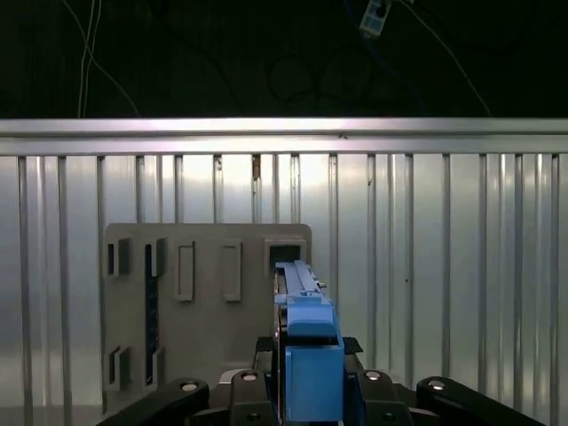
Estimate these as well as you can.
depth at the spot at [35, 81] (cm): 118.6
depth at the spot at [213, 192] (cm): 36.4
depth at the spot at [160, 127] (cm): 36.0
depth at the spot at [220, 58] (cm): 118.2
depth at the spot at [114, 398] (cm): 35.7
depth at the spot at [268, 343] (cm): 14.9
